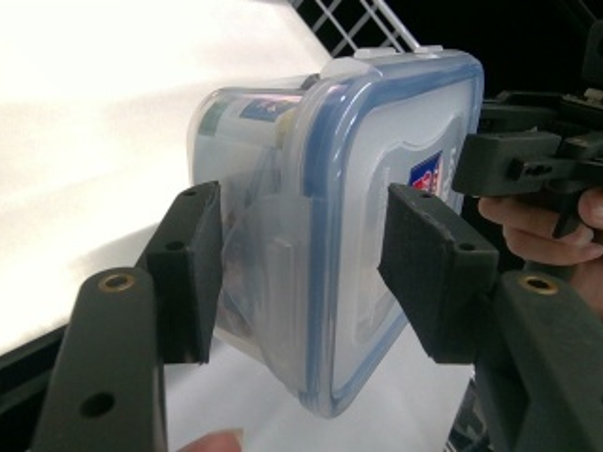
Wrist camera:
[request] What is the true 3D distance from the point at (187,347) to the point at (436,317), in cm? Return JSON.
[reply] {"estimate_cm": 5}
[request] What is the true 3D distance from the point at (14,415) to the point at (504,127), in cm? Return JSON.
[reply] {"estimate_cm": 22}
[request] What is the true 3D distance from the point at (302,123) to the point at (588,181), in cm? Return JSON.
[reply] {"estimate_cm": 14}
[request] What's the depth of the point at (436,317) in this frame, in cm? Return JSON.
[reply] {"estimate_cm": 8}
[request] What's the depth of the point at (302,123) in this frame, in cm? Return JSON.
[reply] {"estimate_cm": 10}
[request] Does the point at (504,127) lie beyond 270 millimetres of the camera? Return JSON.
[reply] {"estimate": false}
